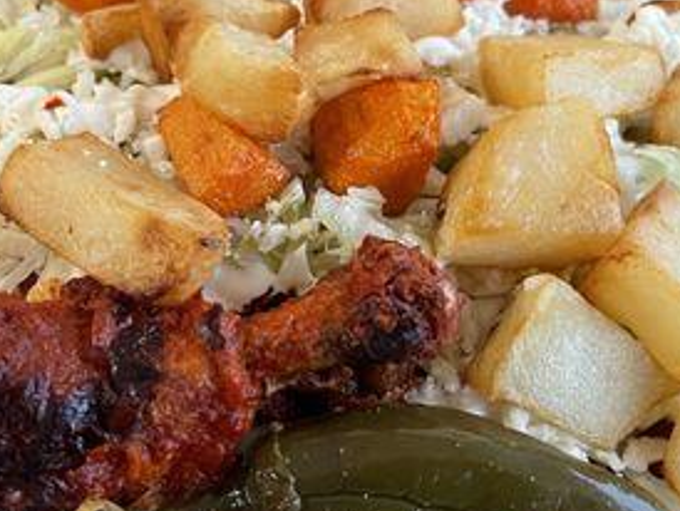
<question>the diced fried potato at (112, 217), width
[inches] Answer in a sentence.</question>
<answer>The physical width of the diced fried potato at (112, 217) comes out to 0.8 in.</answer>
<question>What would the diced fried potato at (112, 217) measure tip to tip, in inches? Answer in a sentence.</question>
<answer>Lengthwise, the diced fried potato at (112, 217) comes in at around 1.5 in.</answer>
